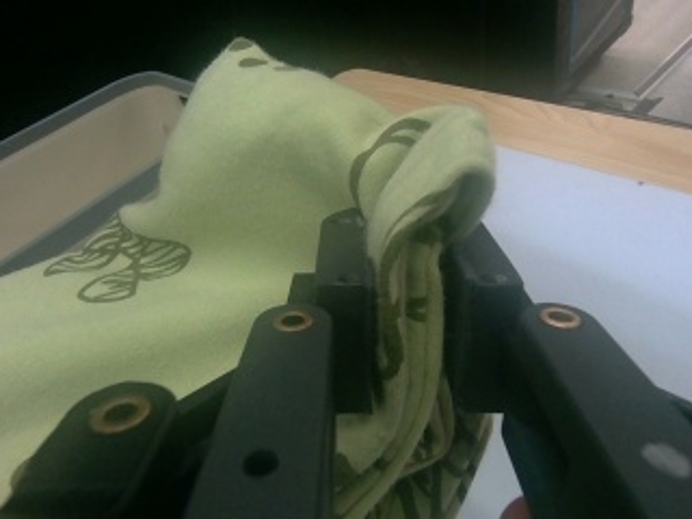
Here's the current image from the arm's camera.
**Question:** The spot at [33, 191]: how much farther than the spot at [457, 381]? Round it.
**Answer:** Depth difference is 34 cm.

**Question:** how much behind the spot at [135, 396] is the spot at [321, 161]
Round it.
**Answer:** 6 cm.

**Question:** Can you tell how far the spot at [647, 74] is from the camera? Round it.
**Answer:** Roughly 159 cm.

